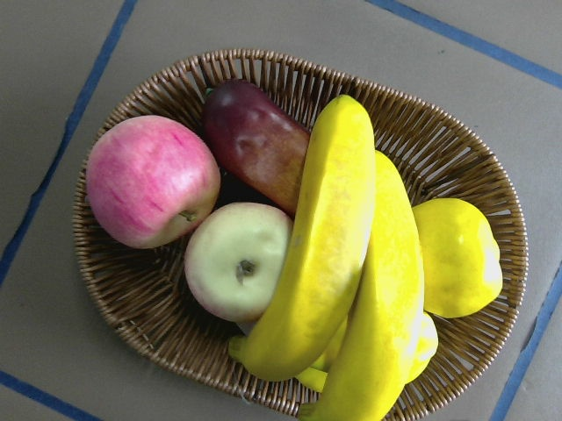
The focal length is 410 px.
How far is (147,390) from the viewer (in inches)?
12.50

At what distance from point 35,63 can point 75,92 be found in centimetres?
4.1

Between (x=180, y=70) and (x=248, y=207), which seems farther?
(x=180, y=70)

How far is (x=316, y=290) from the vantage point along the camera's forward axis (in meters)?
0.21

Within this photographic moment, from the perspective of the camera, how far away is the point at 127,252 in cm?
30.1

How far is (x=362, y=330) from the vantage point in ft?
0.69

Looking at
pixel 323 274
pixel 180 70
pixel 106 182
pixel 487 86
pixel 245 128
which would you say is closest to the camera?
pixel 323 274

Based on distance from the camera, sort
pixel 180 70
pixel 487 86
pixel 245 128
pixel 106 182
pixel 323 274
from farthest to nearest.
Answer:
pixel 487 86
pixel 180 70
pixel 245 128
pixel 106 182
pixel 323 274

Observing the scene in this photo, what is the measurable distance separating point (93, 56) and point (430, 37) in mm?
269

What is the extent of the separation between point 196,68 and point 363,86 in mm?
116

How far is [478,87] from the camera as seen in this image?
0.32 meters

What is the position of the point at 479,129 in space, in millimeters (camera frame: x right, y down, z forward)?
(154, -63, 318)

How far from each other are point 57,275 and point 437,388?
29.7 centimetres

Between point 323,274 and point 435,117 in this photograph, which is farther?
point 435,117

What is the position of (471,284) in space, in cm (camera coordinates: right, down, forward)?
(11.3, 4.5, 24.2)

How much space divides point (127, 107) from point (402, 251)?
20.5 centimetres

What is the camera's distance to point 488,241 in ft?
0.81

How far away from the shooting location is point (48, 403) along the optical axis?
1.042ft

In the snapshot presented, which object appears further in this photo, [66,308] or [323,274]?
[66,308]

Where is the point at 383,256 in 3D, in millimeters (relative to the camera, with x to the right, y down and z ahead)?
(54, 26, 218)

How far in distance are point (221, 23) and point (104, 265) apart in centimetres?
20.7

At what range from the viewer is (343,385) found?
21.3 centimetres

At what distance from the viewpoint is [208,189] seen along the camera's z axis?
256 millimetres
